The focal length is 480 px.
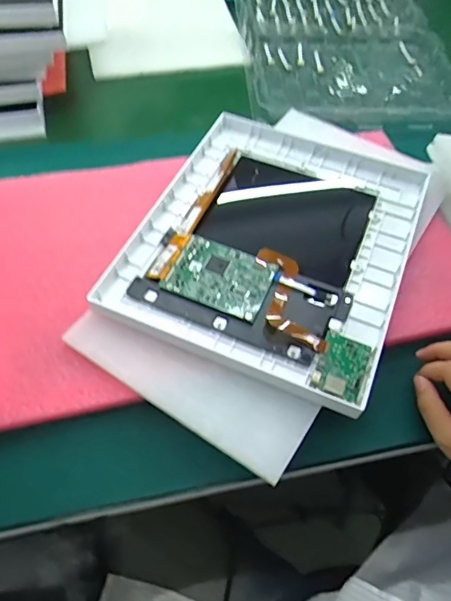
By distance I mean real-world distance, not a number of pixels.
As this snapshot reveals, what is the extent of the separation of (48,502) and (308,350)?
9.48 inches

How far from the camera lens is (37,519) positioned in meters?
0.368

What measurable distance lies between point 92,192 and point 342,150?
0.288 m

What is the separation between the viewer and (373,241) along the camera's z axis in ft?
1.615

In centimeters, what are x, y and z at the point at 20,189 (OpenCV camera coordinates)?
(-22.9, -12.4, 53.6)

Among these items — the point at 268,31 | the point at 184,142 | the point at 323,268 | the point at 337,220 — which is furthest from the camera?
the point at 323,268

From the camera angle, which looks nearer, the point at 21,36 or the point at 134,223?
the point at 134,223

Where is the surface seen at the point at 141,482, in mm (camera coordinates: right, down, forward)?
(-67, 145, 384)

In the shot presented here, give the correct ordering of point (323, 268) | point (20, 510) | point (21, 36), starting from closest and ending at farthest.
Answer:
point (20, 510) → point (21, 36) → point (323, 268)

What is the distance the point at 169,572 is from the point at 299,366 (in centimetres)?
33.6

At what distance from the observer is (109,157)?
2.411ft

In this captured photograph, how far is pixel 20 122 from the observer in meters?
0.624

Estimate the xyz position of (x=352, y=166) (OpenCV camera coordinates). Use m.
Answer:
(0.145, -0.154, 0.550)

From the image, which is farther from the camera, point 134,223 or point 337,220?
point 337,220

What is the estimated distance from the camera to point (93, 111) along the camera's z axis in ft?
2.309

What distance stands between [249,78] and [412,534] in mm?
645

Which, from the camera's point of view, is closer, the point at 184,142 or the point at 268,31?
the point at 184,142

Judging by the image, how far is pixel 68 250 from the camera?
49.6 centimetres

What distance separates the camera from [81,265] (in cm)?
48.6

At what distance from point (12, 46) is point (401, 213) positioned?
0.496m

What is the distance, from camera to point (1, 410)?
392 mm

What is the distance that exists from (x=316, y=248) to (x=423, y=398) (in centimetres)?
88.0

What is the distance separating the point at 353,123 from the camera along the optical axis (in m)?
0.648
